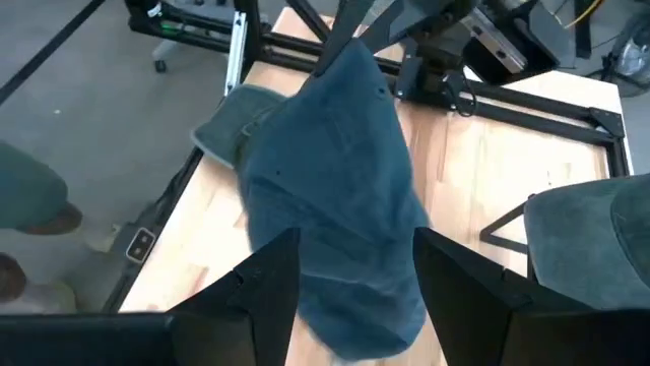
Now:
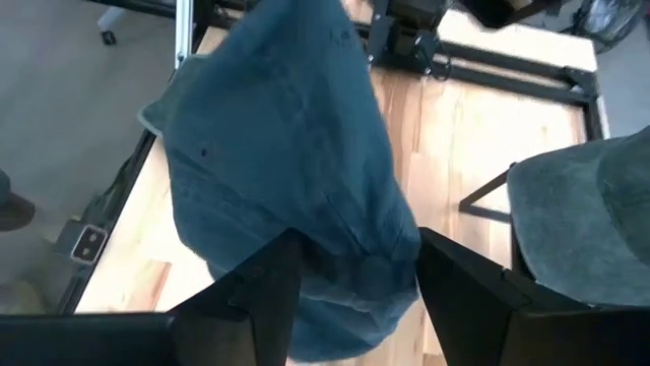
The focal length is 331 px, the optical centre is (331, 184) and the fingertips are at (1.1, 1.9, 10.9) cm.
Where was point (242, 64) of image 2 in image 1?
[309, 112]
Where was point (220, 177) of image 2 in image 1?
[289, 190]
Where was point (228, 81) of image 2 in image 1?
[298, 124]
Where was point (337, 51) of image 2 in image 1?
[376, 103]
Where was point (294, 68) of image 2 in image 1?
[345, 115]
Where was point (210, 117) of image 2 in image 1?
[284, 149]
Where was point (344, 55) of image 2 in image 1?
[380, 106]
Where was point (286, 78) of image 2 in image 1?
[340, 122]
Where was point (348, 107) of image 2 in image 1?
[382, 143]
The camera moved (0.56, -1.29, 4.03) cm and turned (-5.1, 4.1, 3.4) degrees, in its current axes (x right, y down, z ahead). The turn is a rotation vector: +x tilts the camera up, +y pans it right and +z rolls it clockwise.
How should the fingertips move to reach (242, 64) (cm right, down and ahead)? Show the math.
Match in image 1: (309, 112)
Lens distortion: small
Without the rotation = (309, 112) rotated by (5.1, -4.1, -3.4) degrees = (279, 82)
Parallax in x = 279 - 242 = 37 px
Pixels from centre = 279 - 331 = -52 px
Depth = (focal length · move right - pixels from centre · move ahead) / parallax = (331 · 0.56 - (-52) · 4.03) / 37 = (185.36 - (-209.56)) / 37 = 394.92 / 37 = 10.7 cm
Right of the camera = (x - centre x) · depth / focal length = (242 - 331) · 10.7 / 331 = -2.9 cm
Down from the camera = (y - centre y) · depth / focal length = (64 - 184) · 10.7 / 331 = -3.9 cm
Offset = (right, down, depth) - fingertips = (-2.9, -3.9, 10.7) - (1.1, 1.9, 10.9) = (-4.0, -5.8, -0.2) cm
Between the fingers? no
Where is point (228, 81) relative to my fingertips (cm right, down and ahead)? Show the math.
Match in image 1: (298, 124)
Lens distortion: small
Without the rotation = (298, 124) rotated by (5.1, -4.1, -3.4) degrees = (268, 95)
Parallax in x = 268 - 228 = 40 px
Pixels from centre = 268 - 331 = -63 px
Depth = (focal length · move right - pixels from centre · move ahead) / parallax = (331 · 0.56 - (-63) · 4.03) / 40 = (185.36 - (-253.89)) / 40 = 439.25 / 40 = 11.0 cm
Right of the camera = (x - centre x) · depth / focal length = (228 - 331) · 11.0 / 331 = -3.4 cm
Down from the camera = (y - centre y) · depth / focal length = (81 - 184) · 11.0 / 331 = -3.4 cm
Offset = (right, down, depth) - fingertips = (-3.4, -3.4, 11.0) - (1.1, 1.9, 10.9) = (-4.5, -5.3, 0.1) cm
Between the fingers? no
